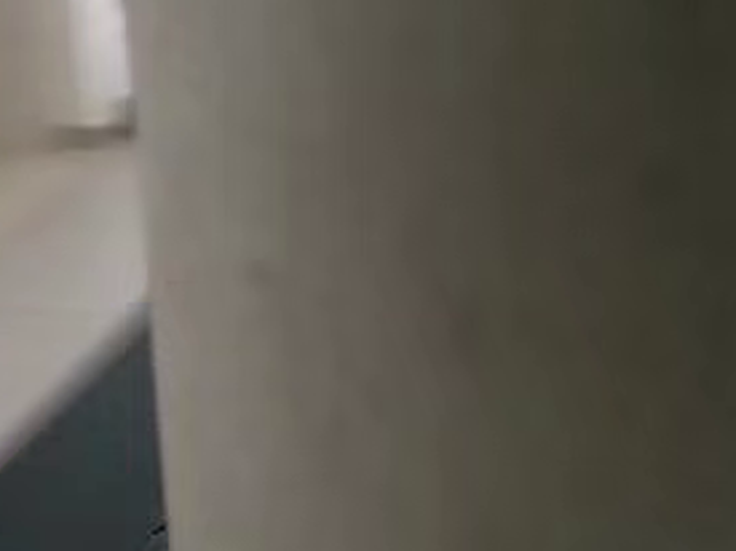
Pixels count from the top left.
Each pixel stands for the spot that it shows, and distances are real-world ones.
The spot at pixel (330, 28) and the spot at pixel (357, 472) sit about 2.0cm from each other.
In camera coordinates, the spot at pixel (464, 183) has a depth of 4.4cm.
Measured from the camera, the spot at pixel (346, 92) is 4.5cm away.
